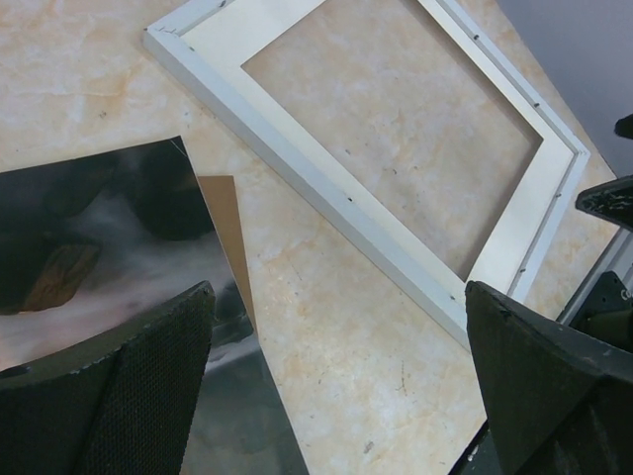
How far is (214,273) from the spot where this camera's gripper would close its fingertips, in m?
0.226

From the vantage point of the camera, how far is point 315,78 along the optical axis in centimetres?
44.6

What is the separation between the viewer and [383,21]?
504 millimetres

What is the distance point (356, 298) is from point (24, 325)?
258mm

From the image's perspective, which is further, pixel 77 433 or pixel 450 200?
pixel 450 200

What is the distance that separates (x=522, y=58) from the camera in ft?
1.950

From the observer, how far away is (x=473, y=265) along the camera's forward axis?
458 mm

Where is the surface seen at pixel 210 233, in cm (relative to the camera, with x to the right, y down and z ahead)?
(-8.8, -0.4, 36.2)

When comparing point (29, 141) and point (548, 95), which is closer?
point (29, 141)

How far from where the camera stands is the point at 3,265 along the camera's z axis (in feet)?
0.999

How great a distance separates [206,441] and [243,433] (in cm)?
2.8

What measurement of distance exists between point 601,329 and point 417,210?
9.99 inches

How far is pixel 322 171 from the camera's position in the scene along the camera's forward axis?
401 mm

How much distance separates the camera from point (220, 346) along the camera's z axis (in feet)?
1.123

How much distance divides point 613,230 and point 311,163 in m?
0.468

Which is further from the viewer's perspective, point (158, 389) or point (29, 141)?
point (29, 141)

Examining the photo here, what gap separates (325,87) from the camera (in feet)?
1.472

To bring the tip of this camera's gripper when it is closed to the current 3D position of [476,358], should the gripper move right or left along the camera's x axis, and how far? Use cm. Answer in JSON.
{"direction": "right", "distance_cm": 4.3}

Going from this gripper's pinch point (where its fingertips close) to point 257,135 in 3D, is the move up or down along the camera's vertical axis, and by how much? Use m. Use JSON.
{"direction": "up", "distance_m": 0.110}

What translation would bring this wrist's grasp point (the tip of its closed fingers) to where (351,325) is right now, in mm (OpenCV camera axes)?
(24, 61, 244)

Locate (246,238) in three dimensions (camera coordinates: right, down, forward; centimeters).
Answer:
(-6.0, 0.1, 37.6)

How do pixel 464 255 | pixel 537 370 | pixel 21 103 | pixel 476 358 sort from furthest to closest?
1. pixel 464 255
2. pixel 21 103
3. pixel 476 358
4. pixel 537 370

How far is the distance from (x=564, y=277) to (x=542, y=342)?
0.499 metres

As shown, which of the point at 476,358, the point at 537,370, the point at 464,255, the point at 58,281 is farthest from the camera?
the point at 464,255

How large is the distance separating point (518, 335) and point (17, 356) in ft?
1.048

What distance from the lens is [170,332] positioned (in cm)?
11.1

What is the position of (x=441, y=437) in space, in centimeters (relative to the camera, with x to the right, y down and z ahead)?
(11.9, 19.1, 39.9)
